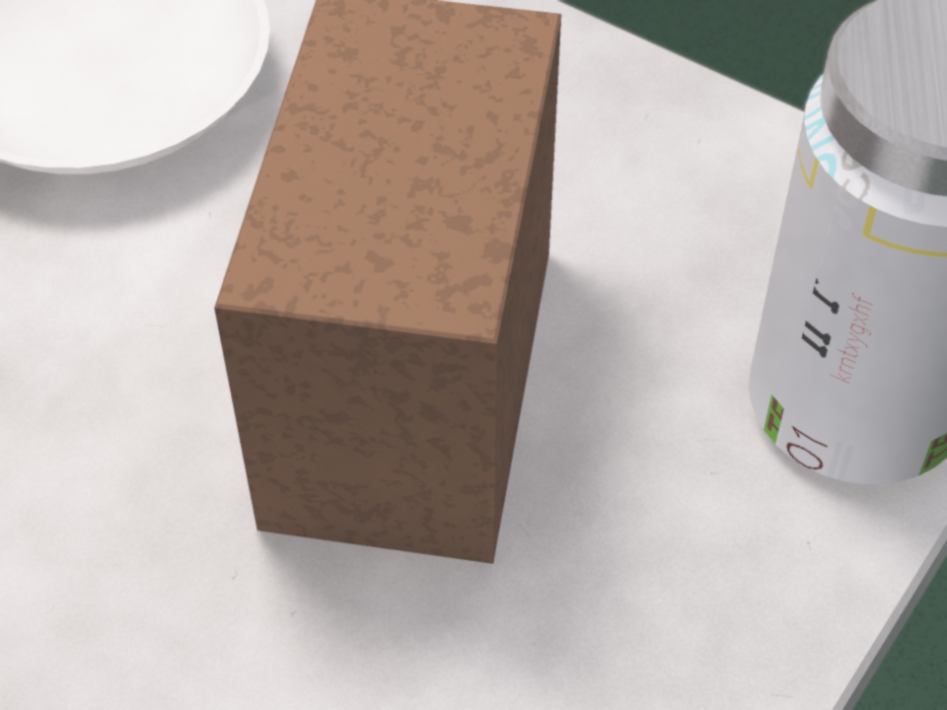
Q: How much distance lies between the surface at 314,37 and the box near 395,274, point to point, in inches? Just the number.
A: 3.3
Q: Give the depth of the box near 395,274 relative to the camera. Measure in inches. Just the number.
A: 15.4
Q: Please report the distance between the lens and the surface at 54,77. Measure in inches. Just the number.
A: 22.2
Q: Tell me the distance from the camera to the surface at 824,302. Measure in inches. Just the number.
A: 16.4
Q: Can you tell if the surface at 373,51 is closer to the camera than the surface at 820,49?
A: yes
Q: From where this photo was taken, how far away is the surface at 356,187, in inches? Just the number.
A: 16.0
